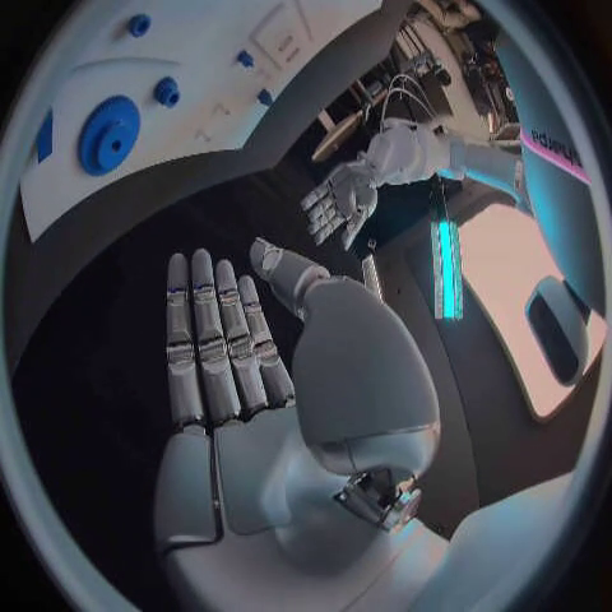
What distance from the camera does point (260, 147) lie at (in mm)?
394

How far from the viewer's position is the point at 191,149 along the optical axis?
183 millimetres

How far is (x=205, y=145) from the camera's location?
20.5cm

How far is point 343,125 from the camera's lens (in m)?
1.164

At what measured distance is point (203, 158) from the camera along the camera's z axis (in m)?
0.232

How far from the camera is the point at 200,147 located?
0.196 meters

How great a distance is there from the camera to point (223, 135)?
221 millimetres

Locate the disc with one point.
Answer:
(109, 131)

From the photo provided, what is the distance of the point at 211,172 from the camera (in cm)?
29.0
